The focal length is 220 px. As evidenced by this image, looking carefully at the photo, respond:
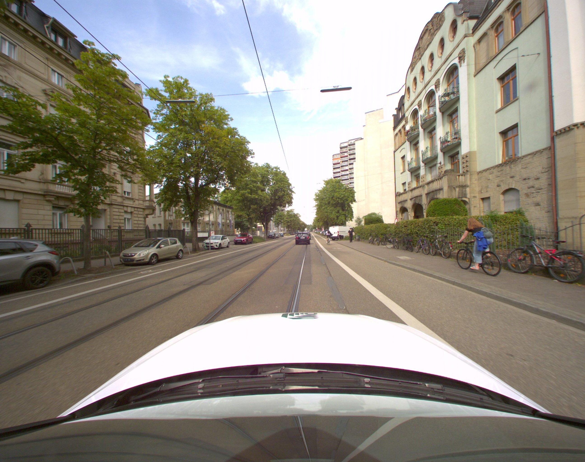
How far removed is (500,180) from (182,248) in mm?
21244

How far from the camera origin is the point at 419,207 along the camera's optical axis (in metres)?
23.4

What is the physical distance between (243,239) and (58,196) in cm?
1794

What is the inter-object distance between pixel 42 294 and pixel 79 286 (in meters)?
0.86

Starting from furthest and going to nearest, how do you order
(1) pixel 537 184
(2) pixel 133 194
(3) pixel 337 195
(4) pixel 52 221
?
1. (3) pixel 337 195
2. (2) pixel 133 194
3. (4) pixel 52 221
4. (1) pixel 537 184

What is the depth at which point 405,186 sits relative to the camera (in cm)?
2855

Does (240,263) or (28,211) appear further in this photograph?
(28,211)

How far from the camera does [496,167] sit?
1418cm

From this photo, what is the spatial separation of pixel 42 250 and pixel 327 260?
10973 millimetres

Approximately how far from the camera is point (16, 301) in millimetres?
5946

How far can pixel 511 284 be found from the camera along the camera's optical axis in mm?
5345

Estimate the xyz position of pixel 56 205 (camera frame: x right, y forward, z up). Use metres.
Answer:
(-18.99, 17.29, 1.87)

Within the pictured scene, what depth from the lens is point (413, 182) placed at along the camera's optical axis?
24966 mm

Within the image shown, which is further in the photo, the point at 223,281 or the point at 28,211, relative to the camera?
the point at 28,211

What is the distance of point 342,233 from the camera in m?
34.9

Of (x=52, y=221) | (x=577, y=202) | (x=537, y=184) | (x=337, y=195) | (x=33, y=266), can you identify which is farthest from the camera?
(x=337, y=195)

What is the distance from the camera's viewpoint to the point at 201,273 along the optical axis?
28.3 feet

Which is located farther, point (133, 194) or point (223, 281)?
point (133, 194)

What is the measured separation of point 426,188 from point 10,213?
30.8 meters

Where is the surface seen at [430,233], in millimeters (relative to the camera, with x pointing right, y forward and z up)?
(6975, 11356, -207)

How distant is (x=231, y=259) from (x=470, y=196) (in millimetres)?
17202

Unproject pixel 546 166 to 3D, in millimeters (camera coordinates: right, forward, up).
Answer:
(12831, 11226, 3189)

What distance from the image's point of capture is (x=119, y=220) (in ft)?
74.0
